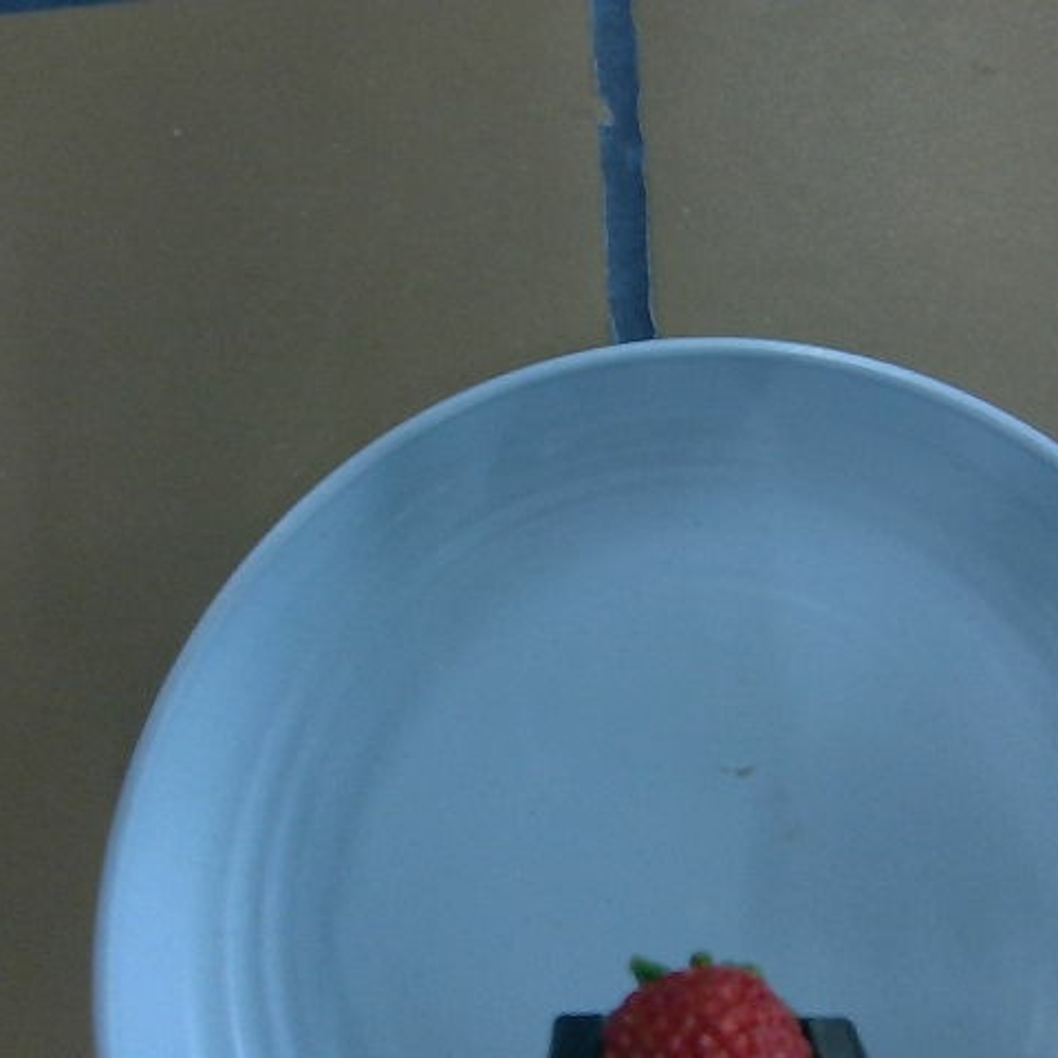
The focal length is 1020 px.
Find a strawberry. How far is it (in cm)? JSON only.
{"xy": [699, 1012], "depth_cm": 12.8}
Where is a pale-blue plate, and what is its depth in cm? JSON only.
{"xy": [759, 651], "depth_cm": 19.1}
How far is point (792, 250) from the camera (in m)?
0.213
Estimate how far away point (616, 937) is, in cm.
18.3
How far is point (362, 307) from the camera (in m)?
0.216
